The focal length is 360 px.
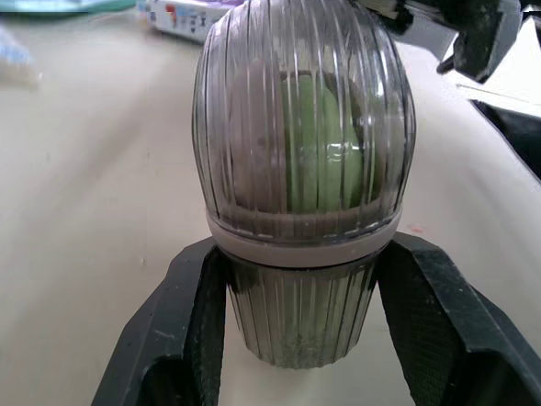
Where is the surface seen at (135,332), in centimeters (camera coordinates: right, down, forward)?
(-2.3, 2.2, 6.1)

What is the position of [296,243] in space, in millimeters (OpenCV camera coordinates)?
(5, 8, 69)

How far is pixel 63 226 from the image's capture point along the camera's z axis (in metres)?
0.163

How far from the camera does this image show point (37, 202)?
0.563 ft

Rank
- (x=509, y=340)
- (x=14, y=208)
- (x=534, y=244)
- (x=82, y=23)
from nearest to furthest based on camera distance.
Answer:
(x=509, y=340)
(x=14, y=208)
(x=534, y=244)
(x=82, y=23)

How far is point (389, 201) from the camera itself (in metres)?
0.072

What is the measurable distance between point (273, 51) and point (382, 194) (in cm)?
3.4

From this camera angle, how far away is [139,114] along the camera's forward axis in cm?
25.1

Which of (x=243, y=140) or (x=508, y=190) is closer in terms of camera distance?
(x=243, y=140)

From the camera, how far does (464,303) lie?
2.40 inches

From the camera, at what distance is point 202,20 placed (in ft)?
1.170

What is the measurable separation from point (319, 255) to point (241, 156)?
0.079ft

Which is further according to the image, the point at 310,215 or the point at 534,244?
the point at 534,244

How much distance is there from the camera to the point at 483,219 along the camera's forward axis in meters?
0.233

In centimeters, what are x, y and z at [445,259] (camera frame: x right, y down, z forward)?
(3.4, 1.1, 7.0)

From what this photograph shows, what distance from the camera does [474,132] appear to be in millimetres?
345

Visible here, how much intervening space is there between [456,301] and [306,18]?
59mm

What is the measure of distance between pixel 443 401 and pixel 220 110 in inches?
2.56

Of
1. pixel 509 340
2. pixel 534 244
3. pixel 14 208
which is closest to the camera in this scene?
pixel 509 340

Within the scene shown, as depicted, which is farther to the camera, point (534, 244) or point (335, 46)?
point (534, 244)

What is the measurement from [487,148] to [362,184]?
312mm

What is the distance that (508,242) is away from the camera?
0.219m

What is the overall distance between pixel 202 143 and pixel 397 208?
0.139 feet
